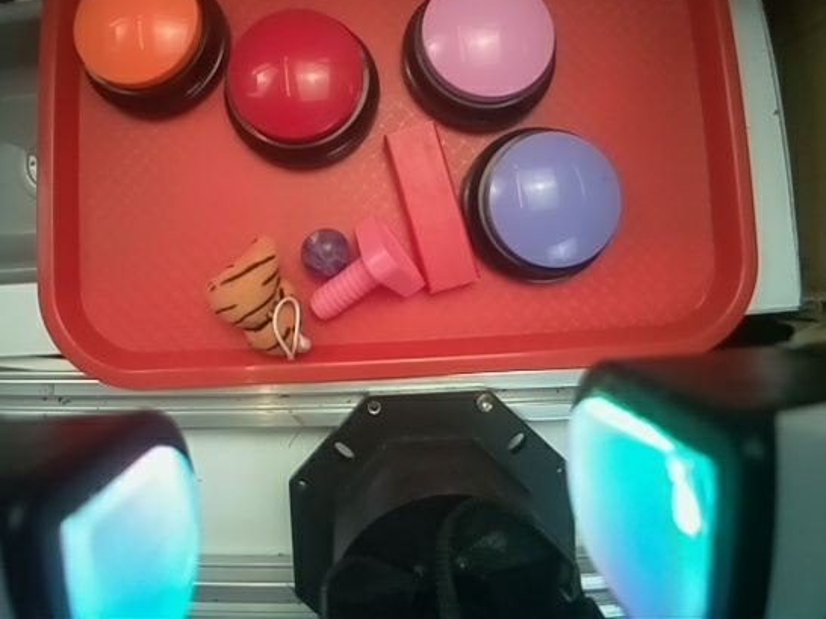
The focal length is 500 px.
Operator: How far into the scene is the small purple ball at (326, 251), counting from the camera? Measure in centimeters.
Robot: 26 centimeters
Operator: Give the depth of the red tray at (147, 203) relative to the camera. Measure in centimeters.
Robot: 29 centimeters
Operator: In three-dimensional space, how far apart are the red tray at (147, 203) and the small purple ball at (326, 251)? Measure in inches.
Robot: 4 inches
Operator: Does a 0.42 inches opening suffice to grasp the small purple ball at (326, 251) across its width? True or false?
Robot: False
